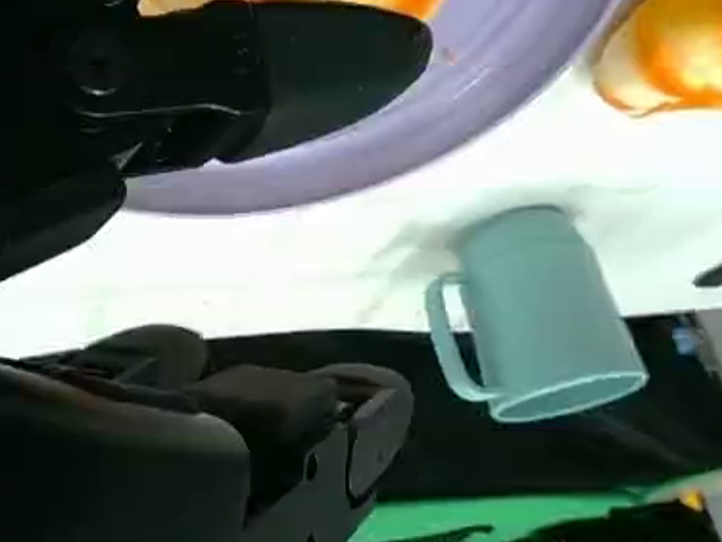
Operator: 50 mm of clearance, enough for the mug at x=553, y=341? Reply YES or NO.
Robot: NO.
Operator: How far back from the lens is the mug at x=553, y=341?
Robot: It's 36.5 cm away.
